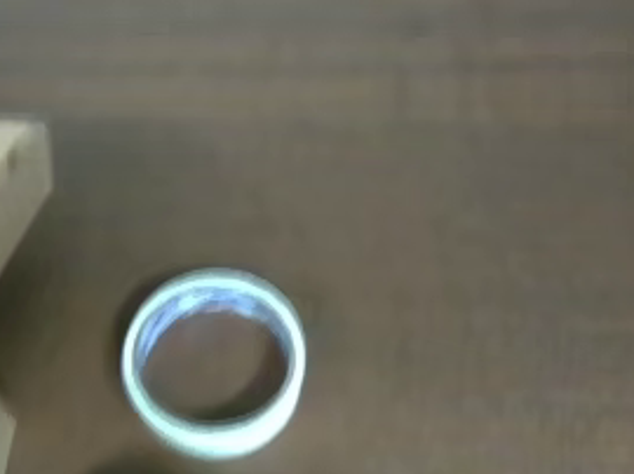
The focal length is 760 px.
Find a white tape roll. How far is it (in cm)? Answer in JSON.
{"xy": [217, 289], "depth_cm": 40.8}
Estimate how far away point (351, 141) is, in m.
0.46
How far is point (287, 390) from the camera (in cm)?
37.0
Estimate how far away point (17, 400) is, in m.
0.40
